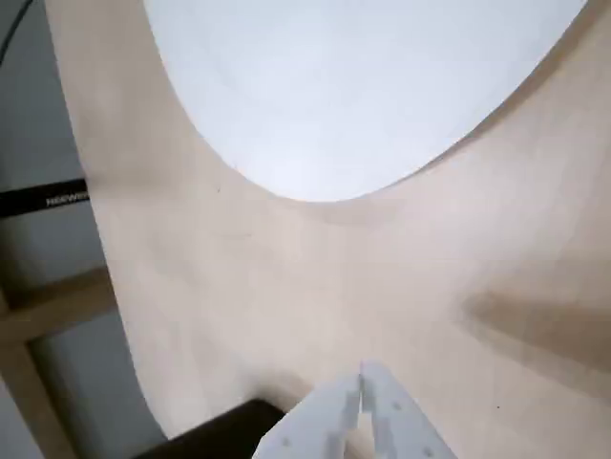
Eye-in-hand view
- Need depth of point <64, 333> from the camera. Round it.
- 67 centimetres
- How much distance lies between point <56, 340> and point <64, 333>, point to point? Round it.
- 2 centimetres
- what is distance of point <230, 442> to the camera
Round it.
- 19 centimetres
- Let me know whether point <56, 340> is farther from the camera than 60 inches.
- nope
